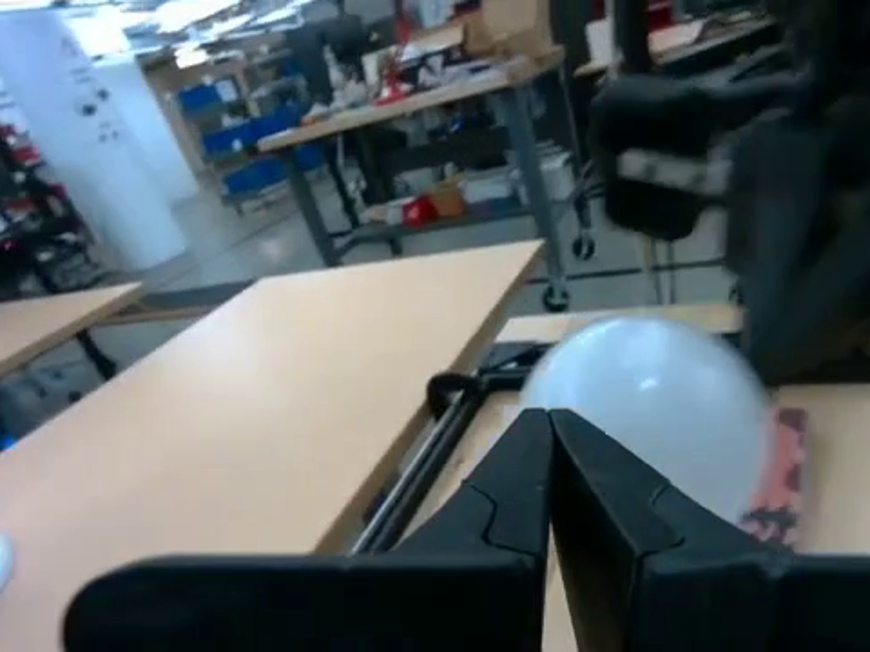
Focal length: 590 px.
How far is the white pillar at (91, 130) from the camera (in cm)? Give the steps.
Real size ≈ 67.7 cm
Edges: (45, 157), (120, 114)
Size in pixels = √((120 − 45)² + (157 − 114)²) = 86 px
Distance from the camera = focal length × real size ÷ size in pixels = 590 × 67.7 ÷ 86 = 464.5 cm
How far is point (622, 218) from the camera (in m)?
0.25
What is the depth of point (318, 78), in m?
2.92
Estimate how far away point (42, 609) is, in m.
0.56
